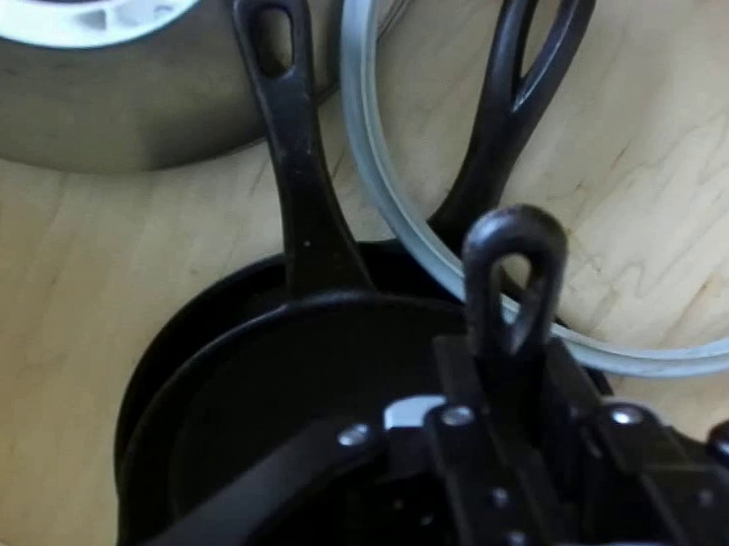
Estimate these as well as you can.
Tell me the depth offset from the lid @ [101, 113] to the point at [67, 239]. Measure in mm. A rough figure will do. 52 mm.
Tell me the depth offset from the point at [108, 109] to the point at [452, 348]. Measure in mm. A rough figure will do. -148 mm.
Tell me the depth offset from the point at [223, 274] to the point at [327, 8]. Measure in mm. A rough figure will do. -67 mm.
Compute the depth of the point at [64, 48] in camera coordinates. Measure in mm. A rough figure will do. 278 mm.
